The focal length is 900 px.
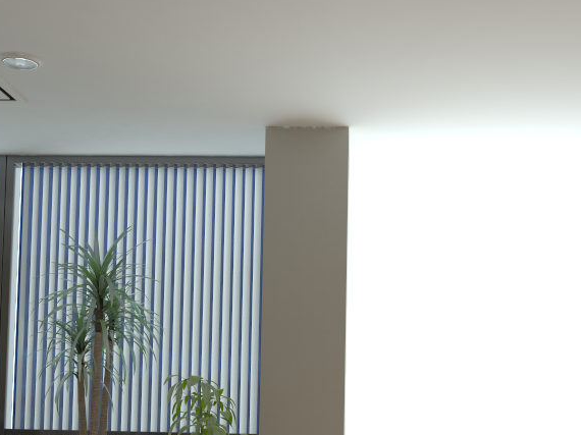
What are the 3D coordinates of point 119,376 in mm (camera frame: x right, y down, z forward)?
(-1275, 1184, 6647)

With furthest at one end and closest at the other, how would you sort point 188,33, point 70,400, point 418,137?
point 70,400 → point 418,137 → point 188,33

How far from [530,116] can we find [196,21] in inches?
101

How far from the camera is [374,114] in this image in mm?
6306

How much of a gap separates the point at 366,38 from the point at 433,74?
695 millimetres

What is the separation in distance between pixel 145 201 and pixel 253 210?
0.91 meters

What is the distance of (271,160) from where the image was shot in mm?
6595

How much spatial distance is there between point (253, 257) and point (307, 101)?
5.98 feet

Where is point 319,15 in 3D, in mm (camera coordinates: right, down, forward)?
(149, -1012, 4727)

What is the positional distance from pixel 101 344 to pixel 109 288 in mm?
480

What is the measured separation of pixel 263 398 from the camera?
6273 mm

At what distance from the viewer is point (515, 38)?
4.94 metres

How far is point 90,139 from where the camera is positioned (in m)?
7.10

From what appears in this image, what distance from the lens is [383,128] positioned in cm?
663

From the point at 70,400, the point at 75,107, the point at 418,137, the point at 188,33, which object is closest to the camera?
the point at 188,33

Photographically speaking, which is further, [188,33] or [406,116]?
[406,116]

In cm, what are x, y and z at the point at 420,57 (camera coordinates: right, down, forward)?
(74, -90, 525)

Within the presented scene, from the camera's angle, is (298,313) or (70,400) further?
(70,400)

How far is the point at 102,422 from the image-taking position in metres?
6.60

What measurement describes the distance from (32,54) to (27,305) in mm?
2833

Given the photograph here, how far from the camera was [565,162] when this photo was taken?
743 centimetres

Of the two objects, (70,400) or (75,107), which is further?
(70,400)

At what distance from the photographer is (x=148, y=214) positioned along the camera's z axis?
759 cm
